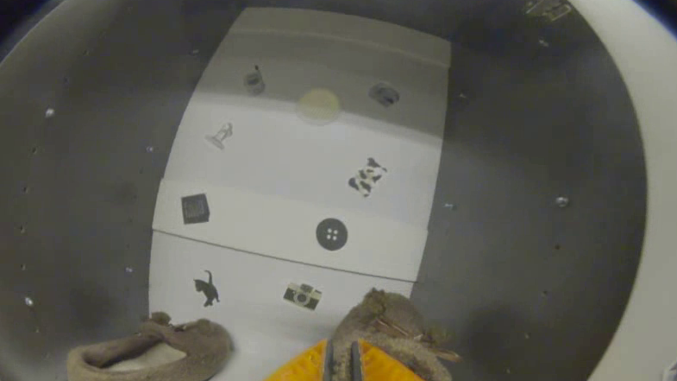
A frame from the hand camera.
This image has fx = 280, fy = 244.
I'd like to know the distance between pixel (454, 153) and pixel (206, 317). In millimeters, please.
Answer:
363 mm.
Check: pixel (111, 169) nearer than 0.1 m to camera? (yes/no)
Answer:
No.
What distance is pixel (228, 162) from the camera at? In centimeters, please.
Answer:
30.4 cm.
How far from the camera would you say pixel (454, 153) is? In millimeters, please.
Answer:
290 mm.
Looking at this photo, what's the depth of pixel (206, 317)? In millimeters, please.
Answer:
271 mm.
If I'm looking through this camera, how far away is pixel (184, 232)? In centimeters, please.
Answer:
28.5 cm.
